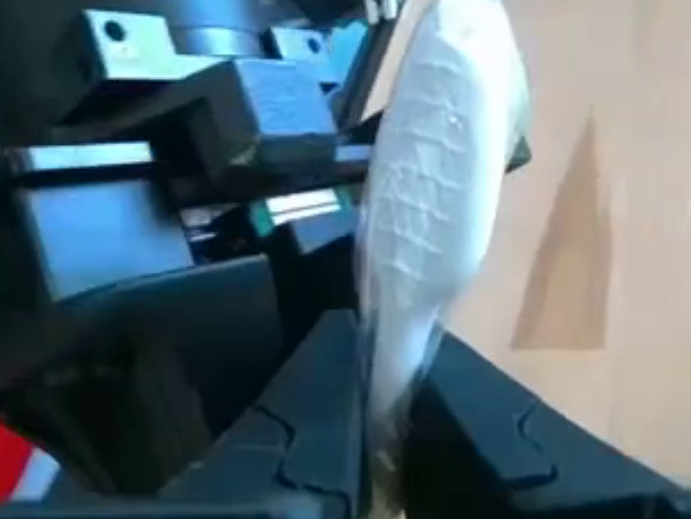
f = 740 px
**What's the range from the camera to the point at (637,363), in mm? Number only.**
224

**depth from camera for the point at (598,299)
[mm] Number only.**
242

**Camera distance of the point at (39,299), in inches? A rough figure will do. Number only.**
4

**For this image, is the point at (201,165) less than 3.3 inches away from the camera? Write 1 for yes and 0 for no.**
0

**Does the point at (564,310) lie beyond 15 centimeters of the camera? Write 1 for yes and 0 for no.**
1

